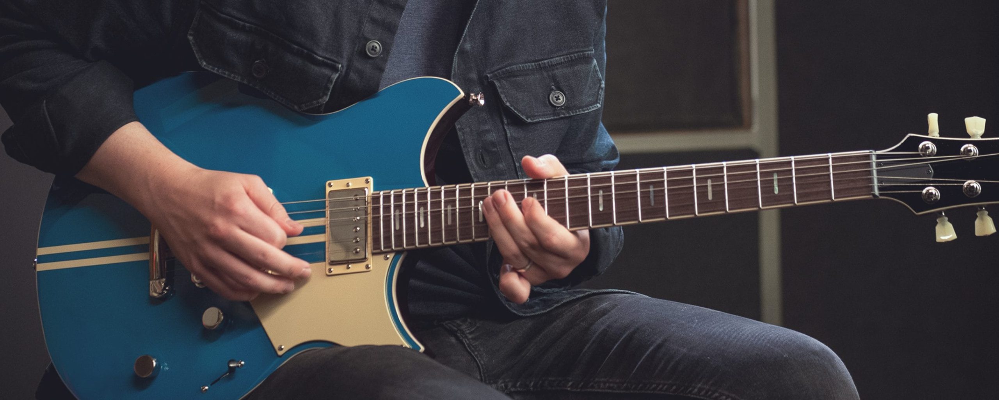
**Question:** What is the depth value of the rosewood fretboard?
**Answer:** 832 mm

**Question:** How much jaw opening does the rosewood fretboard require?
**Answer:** 46 mm

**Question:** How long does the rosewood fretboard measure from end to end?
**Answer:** 447 mm

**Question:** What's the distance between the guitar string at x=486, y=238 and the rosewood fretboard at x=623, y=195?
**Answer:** 130 mm

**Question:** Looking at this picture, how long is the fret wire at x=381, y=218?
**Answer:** 54 mm

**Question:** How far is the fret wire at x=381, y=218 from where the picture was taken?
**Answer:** 856 mm

